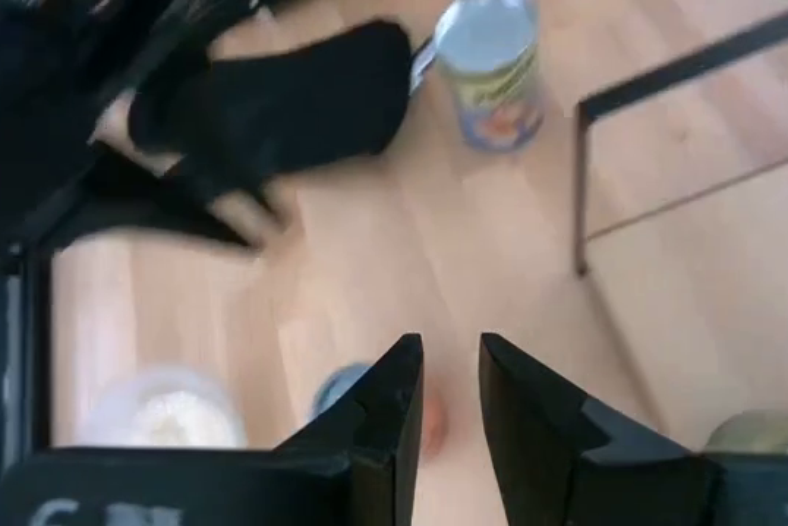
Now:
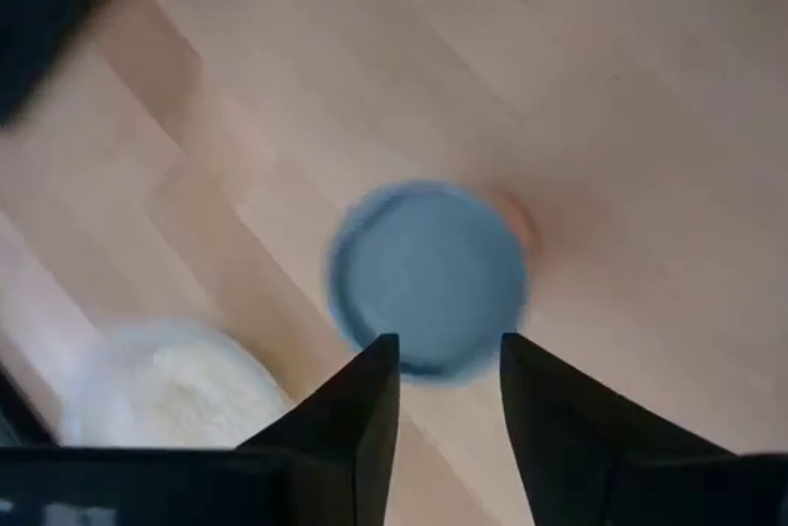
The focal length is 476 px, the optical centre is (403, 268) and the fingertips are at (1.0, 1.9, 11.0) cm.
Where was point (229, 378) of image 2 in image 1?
[214, 429]
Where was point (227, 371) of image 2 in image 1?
[216, 424]
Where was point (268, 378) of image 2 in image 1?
[243, 438]
